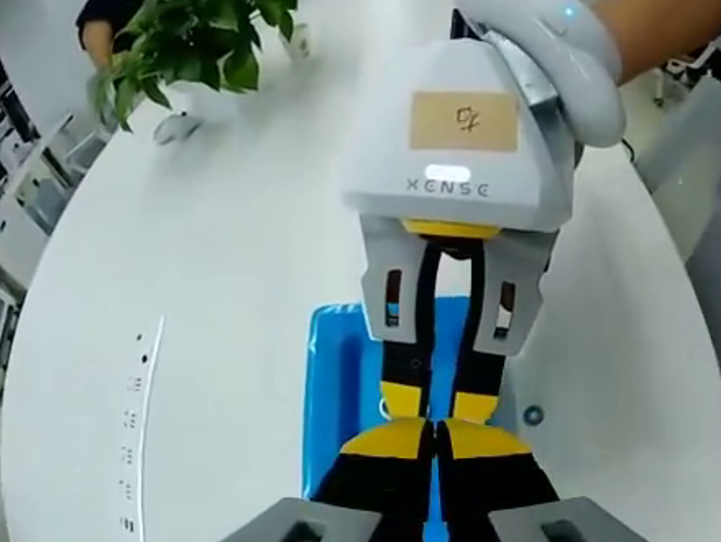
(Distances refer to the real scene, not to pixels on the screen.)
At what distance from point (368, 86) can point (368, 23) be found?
391mm

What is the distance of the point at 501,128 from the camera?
0.227 feet

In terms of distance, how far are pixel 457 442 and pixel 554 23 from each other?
0.368 feet

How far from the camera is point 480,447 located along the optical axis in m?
0.081

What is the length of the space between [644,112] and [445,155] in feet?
7.374

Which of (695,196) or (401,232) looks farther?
(695,196)

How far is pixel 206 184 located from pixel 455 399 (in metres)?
0.469

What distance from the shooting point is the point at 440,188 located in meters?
0.075

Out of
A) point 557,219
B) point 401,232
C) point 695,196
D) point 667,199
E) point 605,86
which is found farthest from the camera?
point 667,199

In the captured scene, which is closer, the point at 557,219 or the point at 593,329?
the point at 557,219

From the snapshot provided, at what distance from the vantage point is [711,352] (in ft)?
0.603

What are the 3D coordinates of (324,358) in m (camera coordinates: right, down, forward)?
(-0.028, 0.064, 0.249)

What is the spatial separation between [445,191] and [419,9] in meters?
0.980

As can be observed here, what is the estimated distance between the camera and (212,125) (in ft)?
1.921

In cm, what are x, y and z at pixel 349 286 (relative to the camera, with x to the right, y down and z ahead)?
(-1.1, 1.4, 32.2)

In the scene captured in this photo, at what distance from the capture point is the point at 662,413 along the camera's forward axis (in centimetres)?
18.1

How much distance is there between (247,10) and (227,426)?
21.39 inches

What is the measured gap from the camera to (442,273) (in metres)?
0.305

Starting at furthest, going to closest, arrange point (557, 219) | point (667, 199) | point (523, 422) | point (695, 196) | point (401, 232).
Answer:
point (667, 199) > point (695, 196) > point (523, 422) > point (401, 232) > point (557, 219)

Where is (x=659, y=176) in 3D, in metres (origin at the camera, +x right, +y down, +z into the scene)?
(0.353, -0.116, 0.291)

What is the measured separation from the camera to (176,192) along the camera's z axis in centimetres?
49.2

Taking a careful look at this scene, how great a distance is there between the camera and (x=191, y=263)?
1.295 feet

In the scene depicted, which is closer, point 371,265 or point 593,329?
point 371,265
